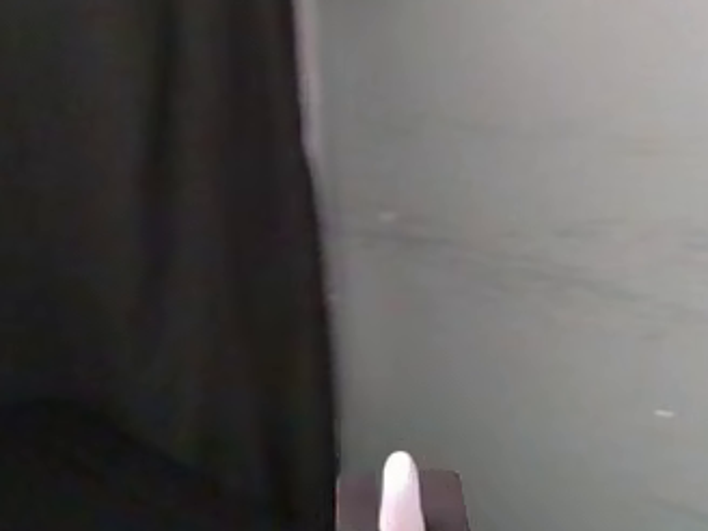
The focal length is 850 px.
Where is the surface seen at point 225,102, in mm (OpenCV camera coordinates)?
(-147, -187, 957)

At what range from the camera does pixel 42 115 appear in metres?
0.885

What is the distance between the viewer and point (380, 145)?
948mm

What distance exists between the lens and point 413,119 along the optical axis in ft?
2.972

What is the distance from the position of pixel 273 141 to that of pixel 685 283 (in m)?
0.471

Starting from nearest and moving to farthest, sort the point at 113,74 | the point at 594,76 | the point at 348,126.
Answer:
the point at 594,76
the point at 113,74
the point at 348,126

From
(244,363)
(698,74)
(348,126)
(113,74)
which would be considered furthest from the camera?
(244,363)

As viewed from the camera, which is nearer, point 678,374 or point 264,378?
point 678,374

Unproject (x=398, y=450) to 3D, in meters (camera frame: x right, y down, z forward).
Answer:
(0.053, 0.219, 1.048)

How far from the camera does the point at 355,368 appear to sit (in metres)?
1.066

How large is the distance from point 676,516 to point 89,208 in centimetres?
67.5

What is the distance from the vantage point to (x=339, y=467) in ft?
3.688

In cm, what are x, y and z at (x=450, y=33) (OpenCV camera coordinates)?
(9.7, -23.6, 84.6)

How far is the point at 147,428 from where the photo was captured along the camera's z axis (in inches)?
41.12

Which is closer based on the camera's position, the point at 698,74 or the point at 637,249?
the point at 698,74

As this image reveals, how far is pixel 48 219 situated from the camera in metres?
0.924

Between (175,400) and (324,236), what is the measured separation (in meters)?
0.268

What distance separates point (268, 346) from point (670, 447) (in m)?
0.468

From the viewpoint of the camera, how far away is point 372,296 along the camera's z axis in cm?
101.9

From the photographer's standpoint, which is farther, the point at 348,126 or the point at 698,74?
the point at 348,126

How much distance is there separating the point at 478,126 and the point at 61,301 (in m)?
0.501

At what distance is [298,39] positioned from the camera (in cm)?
96.5

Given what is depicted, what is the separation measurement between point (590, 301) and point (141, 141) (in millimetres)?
508
